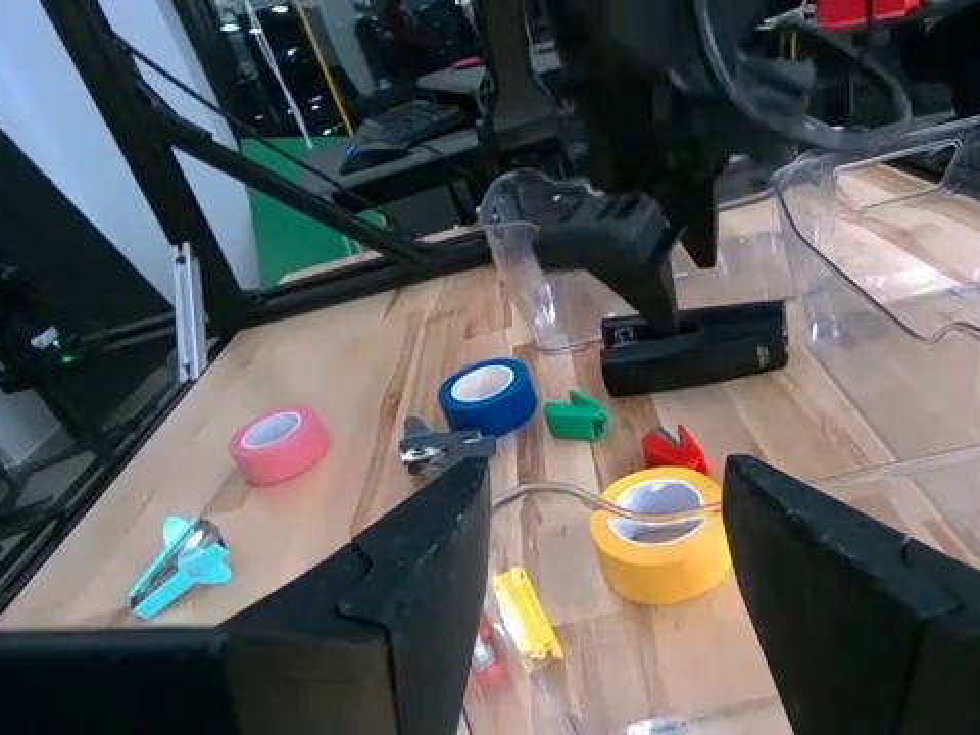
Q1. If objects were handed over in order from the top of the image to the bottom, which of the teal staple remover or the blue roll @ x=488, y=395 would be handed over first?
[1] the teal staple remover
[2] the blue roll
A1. 2

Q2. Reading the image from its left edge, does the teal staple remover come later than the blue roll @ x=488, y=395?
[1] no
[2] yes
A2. 1

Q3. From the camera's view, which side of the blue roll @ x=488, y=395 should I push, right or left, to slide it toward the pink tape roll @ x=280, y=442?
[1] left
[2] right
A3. 2

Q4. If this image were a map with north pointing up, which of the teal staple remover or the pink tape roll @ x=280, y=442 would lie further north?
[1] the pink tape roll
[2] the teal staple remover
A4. 1

